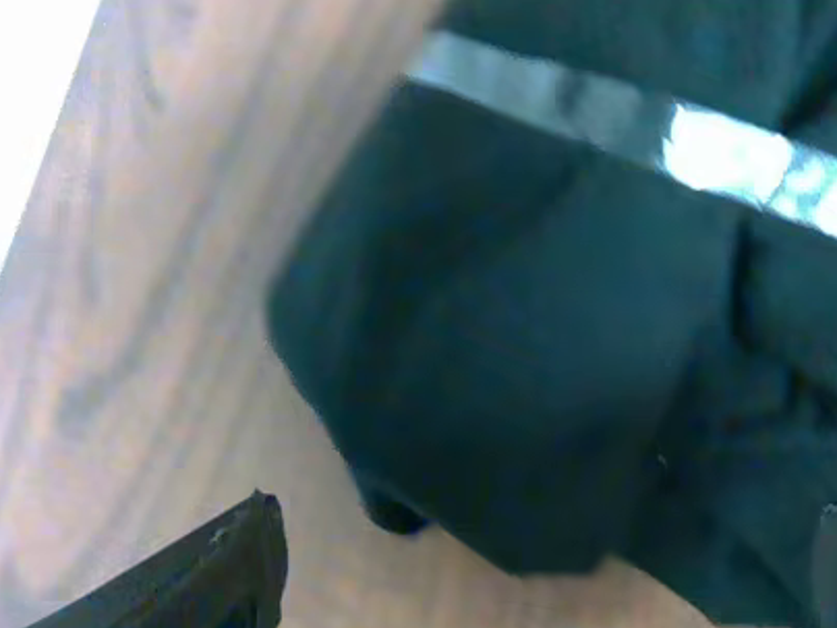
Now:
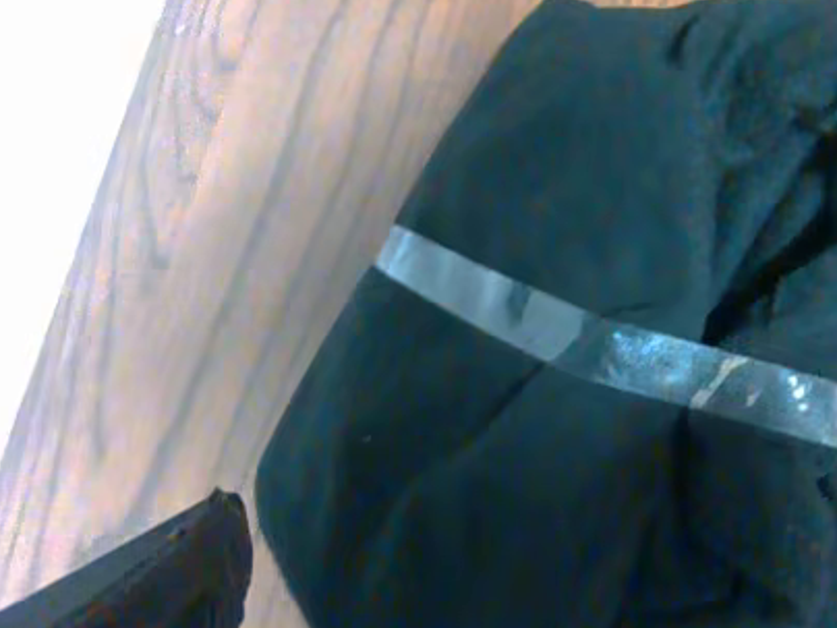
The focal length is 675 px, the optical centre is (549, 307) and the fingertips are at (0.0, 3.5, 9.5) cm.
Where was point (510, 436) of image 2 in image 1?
[554, 231]
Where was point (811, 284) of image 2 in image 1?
out of view
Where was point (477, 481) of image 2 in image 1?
[514, 281]
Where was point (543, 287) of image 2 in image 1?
[601, 69]
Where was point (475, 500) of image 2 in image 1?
[511, 301]
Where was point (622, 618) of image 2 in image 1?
[666, 431]
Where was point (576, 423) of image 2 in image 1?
[629, 217]
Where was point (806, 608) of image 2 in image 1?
out of view
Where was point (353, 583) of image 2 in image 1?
[377, 389]
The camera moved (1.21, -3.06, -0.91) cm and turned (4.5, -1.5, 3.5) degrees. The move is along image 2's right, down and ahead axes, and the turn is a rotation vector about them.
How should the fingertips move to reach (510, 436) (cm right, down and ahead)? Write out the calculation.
Same point in image 1: (554, 231)
Lens distortion: small
Corrected for the turn = (554, 231) rotated by (-4.5, 1.5, -3.5) degrees = (569, 284)
Shift in y = 284 - 436 = -152 px
Pixels from centre = 284 - 307 = -23 px
Depth = (focal length * move down - pixels from centre * move ahead) / shift = (675 * (-3.06) - (-23) * (-0.91)) / (-152) = (-2065.5 - 20.93) / (-152) = -2086.43 / (-152) = 13.7 cm
Right of the camera = (x - centre x) * depth / focal length = (510 - 549) * 13.7 / 675 = -0.8 cm
Down from the camera = (y - centre y) * depth / focal length = (436 - 307) * 13.7 / 675 = 2.6 cm
Offset = (right, down, depth) - fingertips = (-0.8, 2.6, 13.7) - (0.0, 3.5, 9.5) = (-0.8, -0.9, 4.2) cm
Between the fingers? no
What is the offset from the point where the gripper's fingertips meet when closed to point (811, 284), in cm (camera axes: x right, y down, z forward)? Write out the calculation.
Same point in image 1: out of view, so can't triangulate
Estimated depth ≈ 12.4 cm
Right of the camera = (x - centre x) * depth / focal length = (811 - 549) * 12.4 / 675 = 4.8 cm
Down from the camera = (y - centre y) * depth / focal length = (284 - 307) * 12.4 / 675 = -0.4 cm
Offset = (right, down, depth) - fingertips = (4.8, -0.4, 12.4) - (0.0, 3.5, 9.5) = (4.8, -3.9, 2.9) cm
Between the fingers? no
